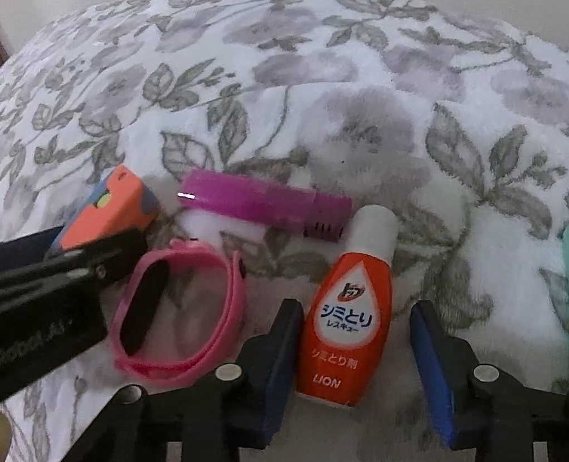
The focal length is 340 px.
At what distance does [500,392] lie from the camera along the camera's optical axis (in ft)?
0.196

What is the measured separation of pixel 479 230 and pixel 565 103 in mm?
128

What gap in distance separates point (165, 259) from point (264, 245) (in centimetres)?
4.3

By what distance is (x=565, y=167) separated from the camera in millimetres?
130

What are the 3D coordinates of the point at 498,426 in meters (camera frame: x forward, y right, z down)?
(0.051, 0.041, 0.041)

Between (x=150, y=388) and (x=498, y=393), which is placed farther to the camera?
(x=150, y=388)

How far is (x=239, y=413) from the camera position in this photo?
0.232 feet

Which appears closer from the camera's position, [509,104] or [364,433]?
[364,433]

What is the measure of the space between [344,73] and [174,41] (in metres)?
0.165

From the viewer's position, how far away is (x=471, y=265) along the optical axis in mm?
122

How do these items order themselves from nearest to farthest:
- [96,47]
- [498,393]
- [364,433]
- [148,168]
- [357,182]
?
[498,393]
[364,433]
[357,182]
[148,168]
[96,47]

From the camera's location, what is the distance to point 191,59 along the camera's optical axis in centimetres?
23.2

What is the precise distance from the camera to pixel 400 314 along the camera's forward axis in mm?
119

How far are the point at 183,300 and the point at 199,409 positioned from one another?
7.6cm

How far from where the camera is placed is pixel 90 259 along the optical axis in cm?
11.2

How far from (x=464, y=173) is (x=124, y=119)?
0.705 ft

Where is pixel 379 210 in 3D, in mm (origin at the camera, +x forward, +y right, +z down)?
(130, 37, -8)

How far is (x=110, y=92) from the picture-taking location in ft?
0.774

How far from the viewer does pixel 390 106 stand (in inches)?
6.48

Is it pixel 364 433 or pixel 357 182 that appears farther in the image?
pixel 357 182

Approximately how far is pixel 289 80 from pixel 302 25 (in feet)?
0.243

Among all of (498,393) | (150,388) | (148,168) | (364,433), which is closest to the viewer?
(498,393)

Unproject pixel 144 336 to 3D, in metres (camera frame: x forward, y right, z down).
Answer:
(0.133, -0.061, 0.044)
